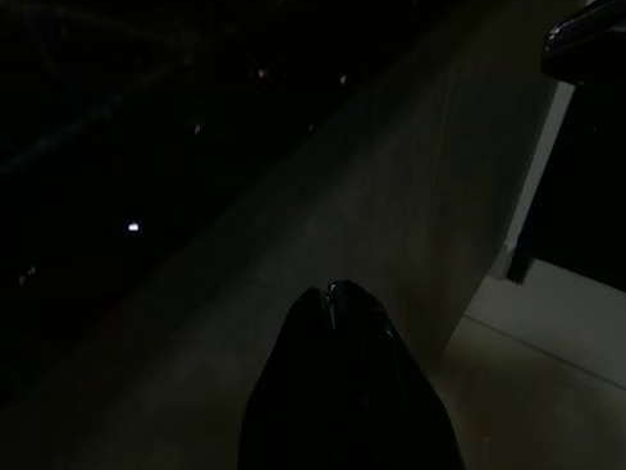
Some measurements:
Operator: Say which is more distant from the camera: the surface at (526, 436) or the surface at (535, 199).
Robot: The surface at (535, 199).
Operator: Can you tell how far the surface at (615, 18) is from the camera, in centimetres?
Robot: 14.3 centimetres.
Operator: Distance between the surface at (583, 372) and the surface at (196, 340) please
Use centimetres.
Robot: 95.7 centimetres.
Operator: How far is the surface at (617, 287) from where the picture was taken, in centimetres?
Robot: 109.3 centimetres.
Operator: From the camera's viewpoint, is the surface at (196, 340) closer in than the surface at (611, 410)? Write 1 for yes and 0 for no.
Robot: 1
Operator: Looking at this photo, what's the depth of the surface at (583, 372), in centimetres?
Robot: 95.7 centimetres.
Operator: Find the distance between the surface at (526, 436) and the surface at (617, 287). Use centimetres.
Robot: 41.4 centimetres.
